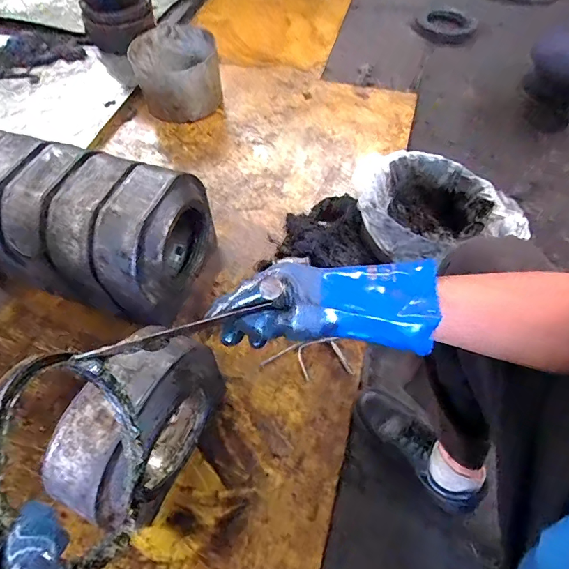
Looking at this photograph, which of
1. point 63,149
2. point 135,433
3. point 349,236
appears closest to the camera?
point 135,433

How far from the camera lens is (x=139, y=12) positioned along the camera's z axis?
1445mm

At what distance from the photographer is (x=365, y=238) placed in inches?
40.15

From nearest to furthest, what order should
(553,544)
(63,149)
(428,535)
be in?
(553,544)
(428,535)
(63,149)

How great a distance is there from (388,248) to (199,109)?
833mm

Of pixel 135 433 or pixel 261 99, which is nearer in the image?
pixel 135 433

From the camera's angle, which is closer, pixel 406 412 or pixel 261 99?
pixel 406 412

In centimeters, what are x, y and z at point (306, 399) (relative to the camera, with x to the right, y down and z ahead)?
(4.7, 24.6, 82.9)

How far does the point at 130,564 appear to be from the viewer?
2.242 ft

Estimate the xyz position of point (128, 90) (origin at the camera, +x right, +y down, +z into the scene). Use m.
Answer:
(-0.544, -0.677, 1.358)

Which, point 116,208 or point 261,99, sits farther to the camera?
point 261,99

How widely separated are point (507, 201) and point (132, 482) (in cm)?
97.1

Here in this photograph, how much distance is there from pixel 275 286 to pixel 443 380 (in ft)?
1.123

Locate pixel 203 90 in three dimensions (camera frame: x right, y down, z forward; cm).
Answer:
(-26.6, -63.9, 128.6)

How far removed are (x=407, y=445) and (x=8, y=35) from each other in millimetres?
2032

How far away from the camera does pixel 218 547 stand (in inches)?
27.12

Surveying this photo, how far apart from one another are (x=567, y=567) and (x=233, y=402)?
634 millimetres

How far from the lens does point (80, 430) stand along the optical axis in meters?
0.513

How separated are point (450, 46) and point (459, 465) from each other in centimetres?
213.4

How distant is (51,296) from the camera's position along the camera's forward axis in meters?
0.982

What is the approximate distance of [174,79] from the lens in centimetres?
119.7

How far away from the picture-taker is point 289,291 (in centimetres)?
37.8

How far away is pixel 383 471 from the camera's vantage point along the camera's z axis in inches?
29.39
